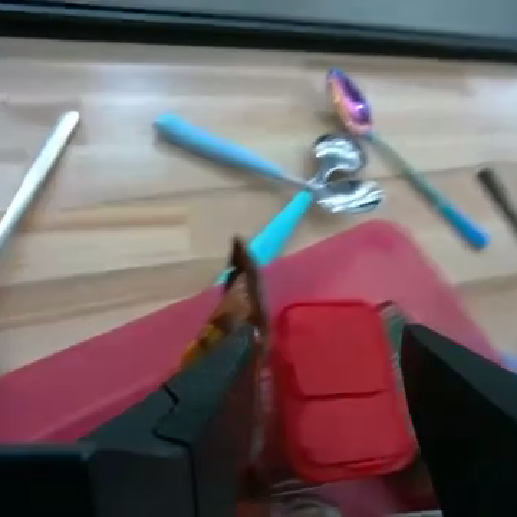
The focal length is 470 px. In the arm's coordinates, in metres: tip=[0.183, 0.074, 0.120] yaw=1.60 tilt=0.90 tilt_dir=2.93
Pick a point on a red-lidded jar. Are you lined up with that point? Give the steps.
Red-lidded jar: at (329, 388)
Spot straight below the gripper: (266, 400)
Offset right in the image ≈ 0.021 m
Offset up in the image ≈ 0.005 m
Image right, in the arm's axes = (cos(yaw), sin(yaw)) = (cos(1.60), sin(1.60)) = (-0.029, 1.000)
Image up, in the arm's axes = (-sin(yaw), cos(yaw)) = (-1.000, -0.029)
Move = offset right × image right + offset up × image up = 0.021 × (-0.029, 1.000) + 0.005 × (-1.000, -0.029) = (-0.006, 0.021) m
New position = tip + move = (0.183, 0.074) + (-0.006, 0.021) = (0.177, 0.095) m
Length of the move = √((-0.006)² + 0.021²) = 0.022 m
Lined up (within 0.02 m)? 0.022 ≥ 0.02, so no
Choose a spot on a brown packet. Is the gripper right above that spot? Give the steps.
Brown packet: at (236, 293)
Spot straight below the gripper: (266, 400)
Offset right in the image ≈ -0.016 m
Offset up in the image ≈ 0.029 m
Image right, in the arm's axes = (cos(yaw), sin(yaw)) = (cos(1.60), sin(1.60)) = (-0.029, 1.000)
Image up, in the arm's axes = (-sin(yaw), cos(yaw)) = (-1.000, -0.029)
Move = offset right × image right + offset up × image up = -0.016 × (-0.029, 1.000) + 0.029 × (-1.000, -0.029) = (-0.029, -0.017) m
New position = tip + move = (0.183, 0.074) + (-0.029, -0.017) = (0.154, 0.057) m
Length of the move = √((-0.029)² + (-0.017)²) = 0.034 m
Lined up (within 0.02 m)? 0.034 ≥ 0.02, so no
